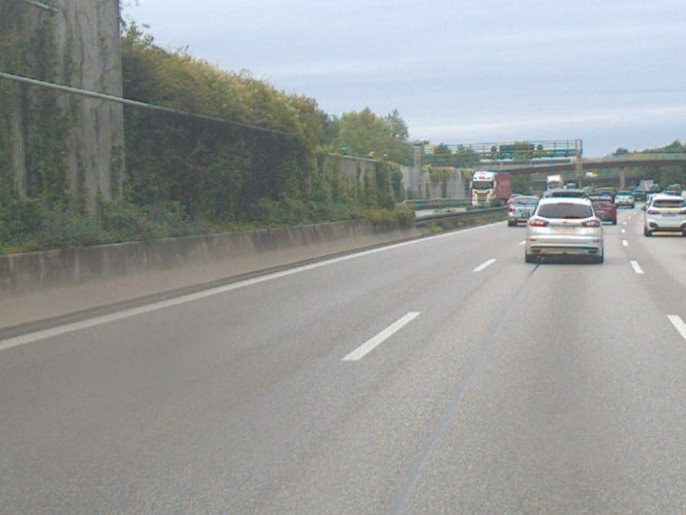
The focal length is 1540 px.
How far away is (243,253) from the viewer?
97.4 ft

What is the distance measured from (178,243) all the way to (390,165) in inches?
1239

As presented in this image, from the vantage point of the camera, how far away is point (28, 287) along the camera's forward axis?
61.2ft

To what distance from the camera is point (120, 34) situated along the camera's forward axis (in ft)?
85.0

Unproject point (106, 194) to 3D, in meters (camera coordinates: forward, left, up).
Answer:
(24.91, 3.65, 0.95)

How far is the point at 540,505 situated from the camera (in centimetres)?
763

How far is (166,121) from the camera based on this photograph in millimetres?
27446

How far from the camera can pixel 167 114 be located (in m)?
27.8

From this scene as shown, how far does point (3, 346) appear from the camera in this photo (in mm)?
16046

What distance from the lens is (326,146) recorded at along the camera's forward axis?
44.7 metres

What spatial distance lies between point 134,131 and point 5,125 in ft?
18.2

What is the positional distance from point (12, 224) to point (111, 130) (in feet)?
18.3

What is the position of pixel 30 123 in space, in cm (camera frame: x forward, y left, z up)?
(2171, 418, 175)

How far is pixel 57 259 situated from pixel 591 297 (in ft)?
26.4

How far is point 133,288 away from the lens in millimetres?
22527

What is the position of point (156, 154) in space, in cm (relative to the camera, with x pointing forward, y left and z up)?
(2756, 319, 172)

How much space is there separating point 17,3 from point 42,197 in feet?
8.46
